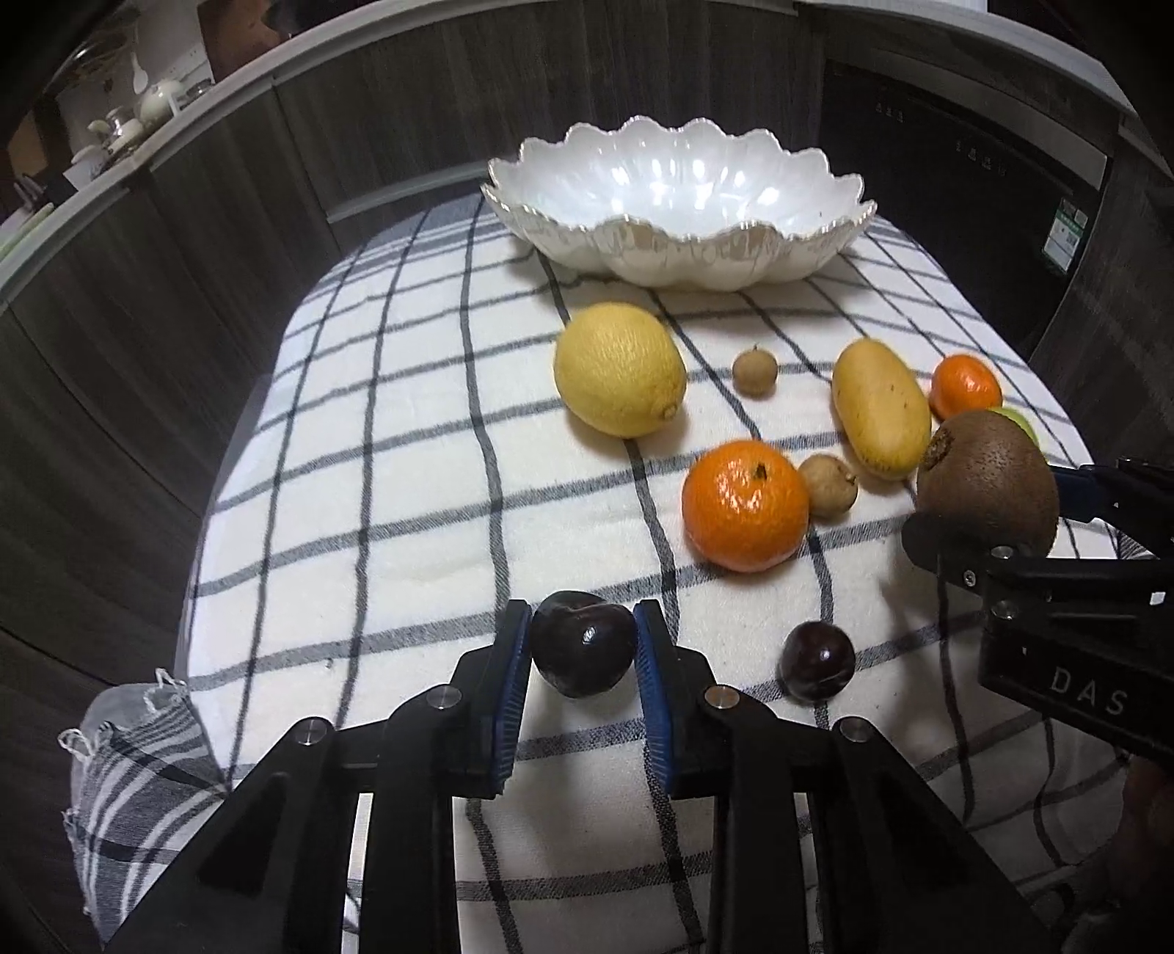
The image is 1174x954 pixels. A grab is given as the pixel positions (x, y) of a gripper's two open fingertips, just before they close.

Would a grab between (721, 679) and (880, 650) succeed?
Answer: Yes

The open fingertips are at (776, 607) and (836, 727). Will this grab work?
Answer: Yes

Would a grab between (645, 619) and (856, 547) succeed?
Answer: No

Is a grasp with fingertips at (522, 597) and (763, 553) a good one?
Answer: No

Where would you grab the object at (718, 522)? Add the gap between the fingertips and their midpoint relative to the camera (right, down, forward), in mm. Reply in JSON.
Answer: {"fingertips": [[657, 488], [823, 558]], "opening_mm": 71, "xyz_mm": [60, 9, 163]}

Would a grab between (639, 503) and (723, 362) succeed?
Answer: No

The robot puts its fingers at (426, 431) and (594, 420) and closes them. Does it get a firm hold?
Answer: No

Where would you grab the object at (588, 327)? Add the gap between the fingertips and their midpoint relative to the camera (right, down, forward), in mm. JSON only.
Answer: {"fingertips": [[535, 393], [704, 386]], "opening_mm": 75, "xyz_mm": [17, -48, 194]}

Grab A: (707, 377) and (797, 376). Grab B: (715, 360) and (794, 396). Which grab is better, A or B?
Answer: A

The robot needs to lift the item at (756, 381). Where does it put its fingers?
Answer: [[712, 365], [795, 390]]

